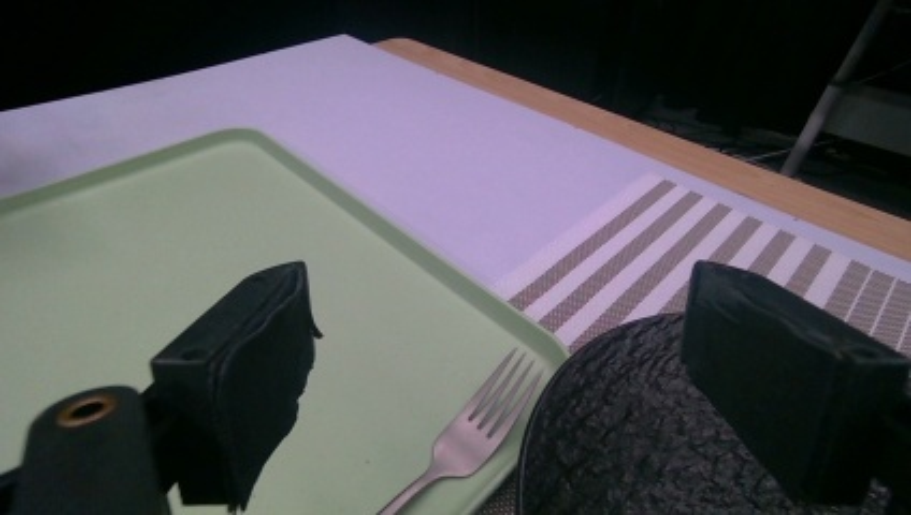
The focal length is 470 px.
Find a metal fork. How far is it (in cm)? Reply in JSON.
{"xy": [469, 440], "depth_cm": 21.0}
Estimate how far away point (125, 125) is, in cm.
45.6
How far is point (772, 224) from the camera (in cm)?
34.0
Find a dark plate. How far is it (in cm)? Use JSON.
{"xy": [634, 449], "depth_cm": 19.8}
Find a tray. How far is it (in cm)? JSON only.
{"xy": [132, 241], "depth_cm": 31.4}
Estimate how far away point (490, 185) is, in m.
0.376
